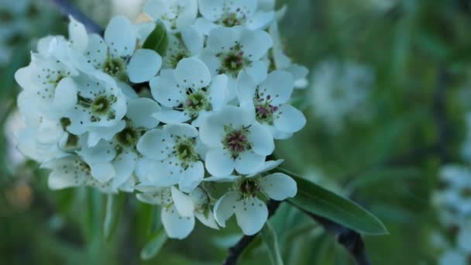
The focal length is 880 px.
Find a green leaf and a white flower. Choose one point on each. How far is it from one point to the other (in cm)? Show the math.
Green leaf: at (335, 208), depth ≈ 29.4 cm
White flower: at (121, 145), depth ≈ 29.6 cm
Difference in the image plane ≈ 7.5 cm
Depth difference = 29.6 - 29.4 = 0.2 cm
Straight-line distance = √(difference in the image plane² + depth difference²) = √(7.5² + 0.2²) = 7.5 cm
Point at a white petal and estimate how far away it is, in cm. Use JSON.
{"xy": [120, 36], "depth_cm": 30.4}
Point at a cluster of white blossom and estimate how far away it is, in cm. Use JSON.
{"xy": [341, 93], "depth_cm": 70.4}
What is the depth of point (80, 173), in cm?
31.8
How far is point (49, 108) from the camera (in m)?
0.292
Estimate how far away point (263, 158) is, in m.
0.282
